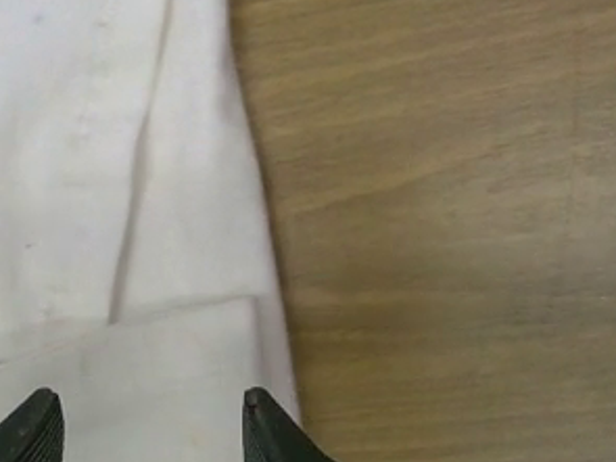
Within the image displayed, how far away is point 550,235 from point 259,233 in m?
0.07

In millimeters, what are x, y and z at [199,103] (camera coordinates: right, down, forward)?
(-29, -34, 220)

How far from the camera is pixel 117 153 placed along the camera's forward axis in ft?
0.72

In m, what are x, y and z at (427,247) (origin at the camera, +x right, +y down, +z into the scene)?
(0.030, 0.005, 0.220)

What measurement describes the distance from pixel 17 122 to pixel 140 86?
0.118 ft

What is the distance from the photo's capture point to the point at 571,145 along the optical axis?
217 mm

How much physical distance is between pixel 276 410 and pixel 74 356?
0.354 ft

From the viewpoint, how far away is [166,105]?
22.1 cm

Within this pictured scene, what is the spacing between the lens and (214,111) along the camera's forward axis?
0.717ft

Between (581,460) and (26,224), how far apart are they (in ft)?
0.52

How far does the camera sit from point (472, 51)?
0.22 m

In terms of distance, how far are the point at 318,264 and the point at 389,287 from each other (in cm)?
1.9

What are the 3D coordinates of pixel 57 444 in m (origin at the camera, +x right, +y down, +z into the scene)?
(-0.042, 0.036, 0.132)

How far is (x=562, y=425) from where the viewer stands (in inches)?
8.54

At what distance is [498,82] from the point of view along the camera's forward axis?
0.22 metres

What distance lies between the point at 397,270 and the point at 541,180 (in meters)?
0.04

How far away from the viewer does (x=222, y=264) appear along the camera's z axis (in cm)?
21.9

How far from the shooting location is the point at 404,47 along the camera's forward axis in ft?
0.72
